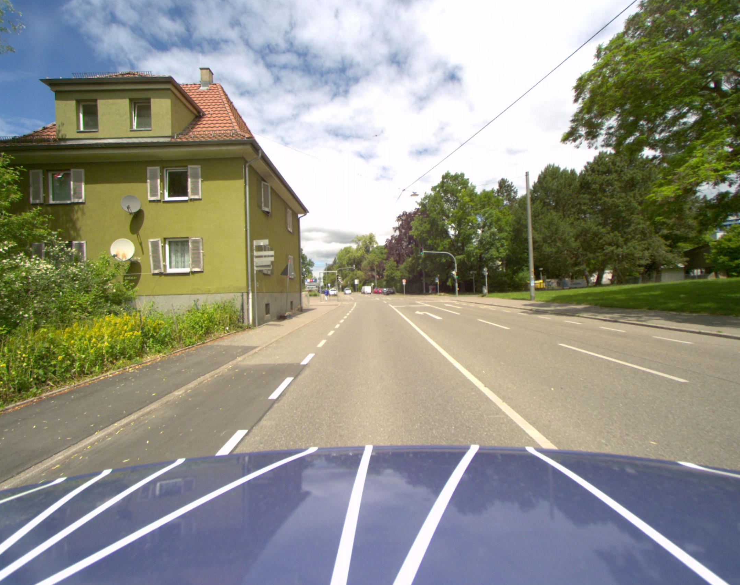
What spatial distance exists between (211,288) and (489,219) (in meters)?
39.1

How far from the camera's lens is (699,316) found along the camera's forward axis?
1200 cm

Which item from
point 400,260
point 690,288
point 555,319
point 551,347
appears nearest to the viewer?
point 551,347

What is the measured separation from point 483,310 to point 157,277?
687 inches

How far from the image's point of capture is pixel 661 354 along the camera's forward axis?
708cm

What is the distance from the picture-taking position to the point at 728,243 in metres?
24.5

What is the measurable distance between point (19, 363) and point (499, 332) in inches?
442

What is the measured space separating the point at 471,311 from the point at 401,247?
52.3 meters

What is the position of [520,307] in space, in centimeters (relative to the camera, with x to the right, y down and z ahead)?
(948, 98, 1977)

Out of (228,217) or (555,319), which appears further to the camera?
(555,319)

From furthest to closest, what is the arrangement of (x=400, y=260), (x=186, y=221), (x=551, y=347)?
(x=400, y=260), (x=186, y=221), (x=551, y=347)

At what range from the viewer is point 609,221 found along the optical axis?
129 ft

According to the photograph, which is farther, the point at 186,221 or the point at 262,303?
the point at 262,303

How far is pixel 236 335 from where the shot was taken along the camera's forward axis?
10825 millimetres

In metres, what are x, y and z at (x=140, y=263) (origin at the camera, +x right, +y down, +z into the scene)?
(-8.64, -1.08, 11.76)

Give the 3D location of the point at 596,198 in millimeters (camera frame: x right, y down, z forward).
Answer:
(28896, -11979, 39906)

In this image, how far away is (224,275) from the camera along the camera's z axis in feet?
38.6

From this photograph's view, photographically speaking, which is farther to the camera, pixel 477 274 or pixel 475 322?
pixel 477 274

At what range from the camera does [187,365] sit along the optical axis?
7.03 m

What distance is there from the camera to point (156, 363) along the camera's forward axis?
6.90 metres

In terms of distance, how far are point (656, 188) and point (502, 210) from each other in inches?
1406

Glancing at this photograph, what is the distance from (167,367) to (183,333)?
6.79 feet

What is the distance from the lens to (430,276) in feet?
187
